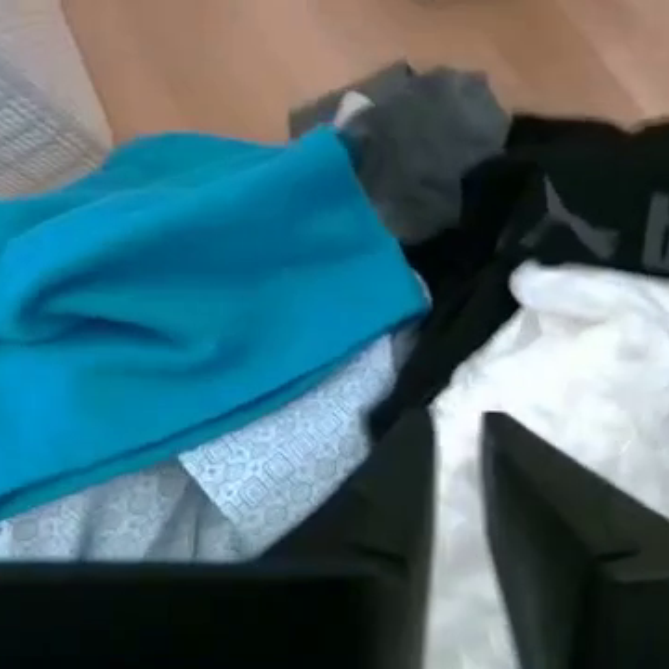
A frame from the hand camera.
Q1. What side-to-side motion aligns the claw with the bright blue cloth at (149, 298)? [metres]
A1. 0.101 metres to the left.

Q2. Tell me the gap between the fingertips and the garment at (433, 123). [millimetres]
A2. 284 millimetres.

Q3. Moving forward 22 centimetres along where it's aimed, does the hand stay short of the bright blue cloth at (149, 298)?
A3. No.

